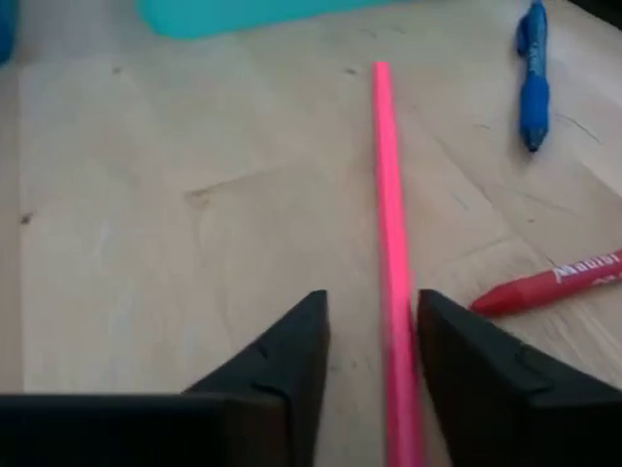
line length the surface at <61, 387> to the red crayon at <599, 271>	11 cm
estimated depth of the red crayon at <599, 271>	9 cm
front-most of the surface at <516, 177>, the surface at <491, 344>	the surface at <491, 344>
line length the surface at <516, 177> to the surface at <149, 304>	9 cm
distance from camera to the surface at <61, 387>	7 cm
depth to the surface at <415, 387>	8 cm
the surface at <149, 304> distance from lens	8 cm
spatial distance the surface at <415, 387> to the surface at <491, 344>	2 cm
